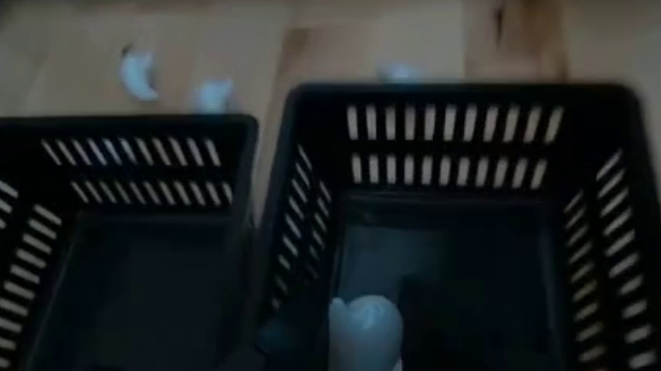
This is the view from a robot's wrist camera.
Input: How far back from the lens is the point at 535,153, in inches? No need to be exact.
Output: 7
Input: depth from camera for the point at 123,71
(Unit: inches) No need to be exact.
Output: 11
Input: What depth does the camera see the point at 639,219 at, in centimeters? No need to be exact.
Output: 15
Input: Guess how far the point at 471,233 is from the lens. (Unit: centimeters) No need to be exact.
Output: 20
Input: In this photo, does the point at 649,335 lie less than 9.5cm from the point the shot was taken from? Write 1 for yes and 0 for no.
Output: 0
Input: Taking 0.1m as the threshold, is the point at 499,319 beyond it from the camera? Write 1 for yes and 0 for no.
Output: 1
